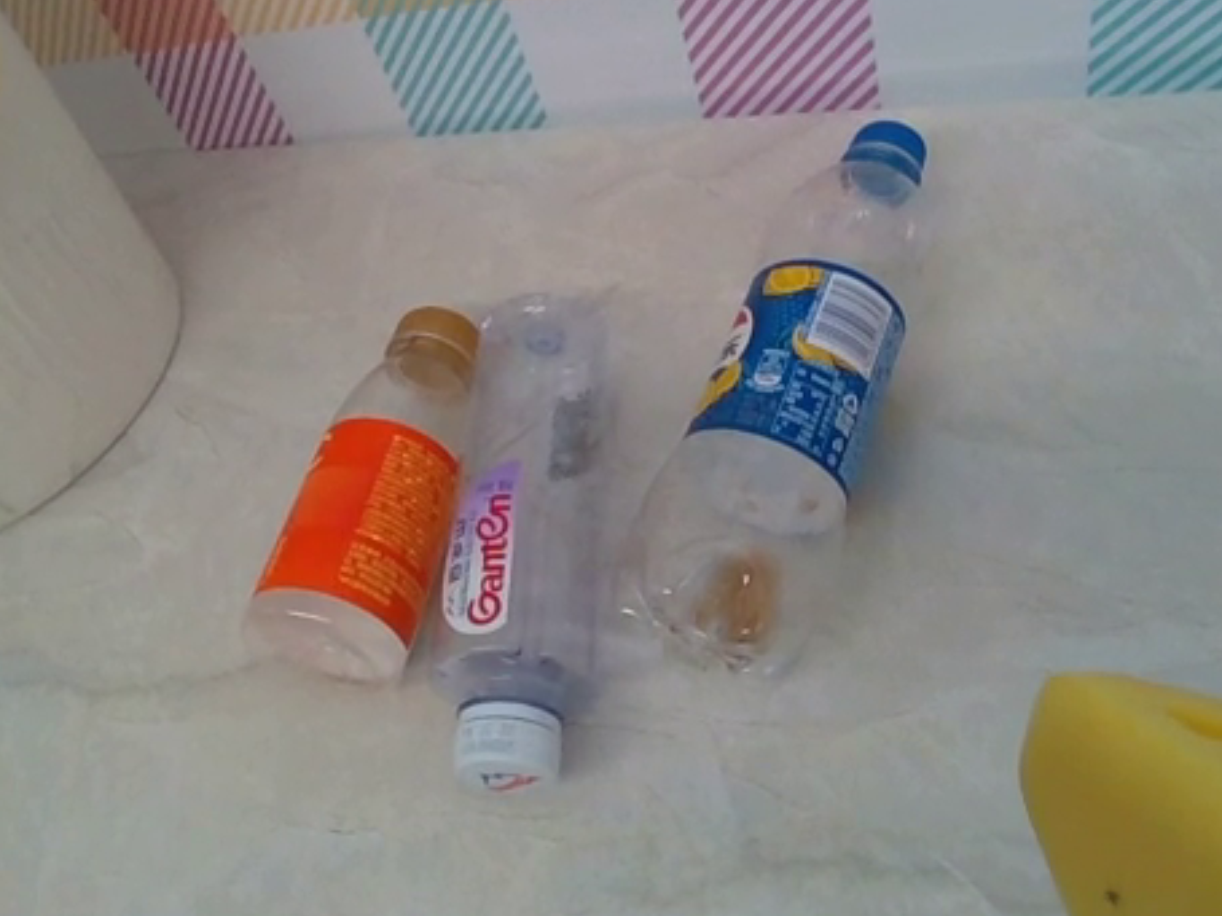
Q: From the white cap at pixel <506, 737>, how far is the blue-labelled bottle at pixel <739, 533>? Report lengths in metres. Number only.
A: 0.093
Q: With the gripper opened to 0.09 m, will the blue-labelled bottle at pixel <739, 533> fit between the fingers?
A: yes
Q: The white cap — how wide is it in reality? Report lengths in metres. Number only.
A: 0.031
